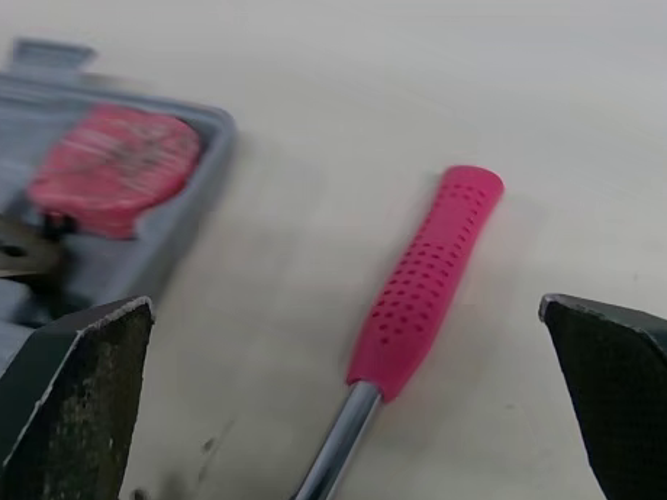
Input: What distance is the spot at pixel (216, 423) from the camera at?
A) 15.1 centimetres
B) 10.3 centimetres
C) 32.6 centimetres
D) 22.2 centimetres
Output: A)
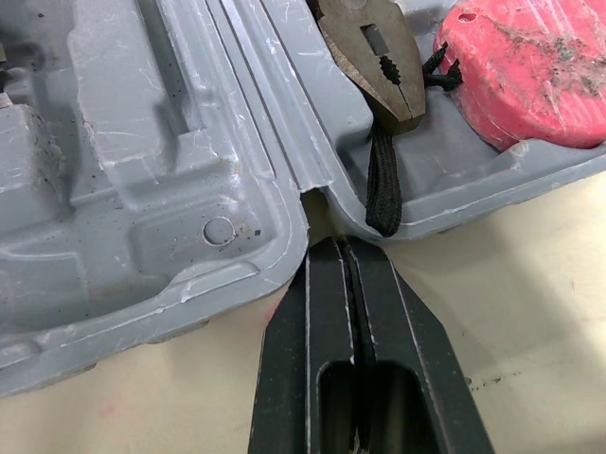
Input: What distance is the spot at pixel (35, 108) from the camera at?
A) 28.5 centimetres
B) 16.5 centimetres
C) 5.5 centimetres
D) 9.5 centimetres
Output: D)
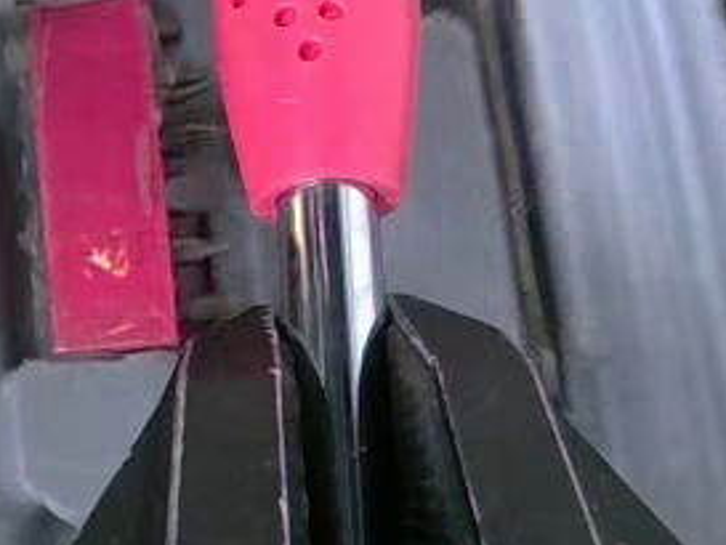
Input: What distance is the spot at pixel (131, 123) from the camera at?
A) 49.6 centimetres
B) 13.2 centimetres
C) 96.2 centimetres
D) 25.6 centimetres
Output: B)
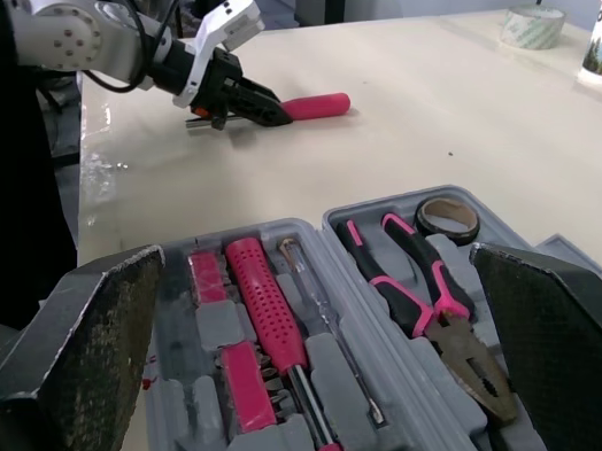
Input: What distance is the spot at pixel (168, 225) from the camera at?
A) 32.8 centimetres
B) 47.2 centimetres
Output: A)
